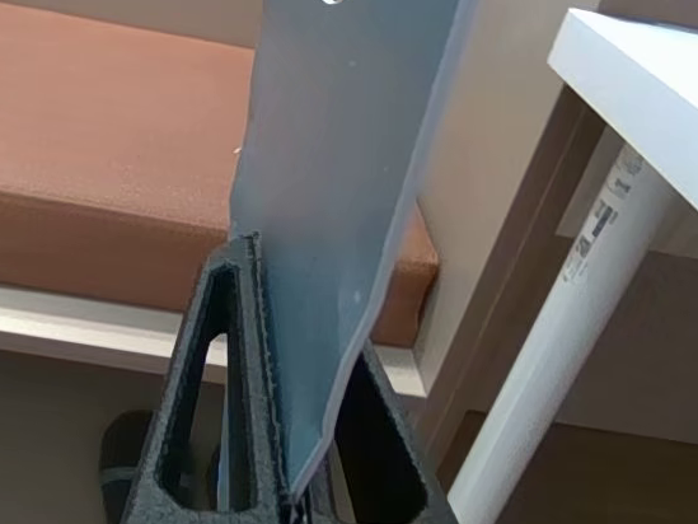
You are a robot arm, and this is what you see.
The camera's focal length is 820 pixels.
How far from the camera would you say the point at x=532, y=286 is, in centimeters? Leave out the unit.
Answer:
59.4
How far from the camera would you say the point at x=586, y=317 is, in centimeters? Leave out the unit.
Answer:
51.9
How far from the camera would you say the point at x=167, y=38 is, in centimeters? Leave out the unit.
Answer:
91.2
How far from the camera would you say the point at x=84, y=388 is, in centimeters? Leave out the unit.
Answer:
99.3
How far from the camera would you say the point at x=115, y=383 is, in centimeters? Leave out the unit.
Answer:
101.4
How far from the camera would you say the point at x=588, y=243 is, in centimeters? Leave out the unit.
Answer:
50.5
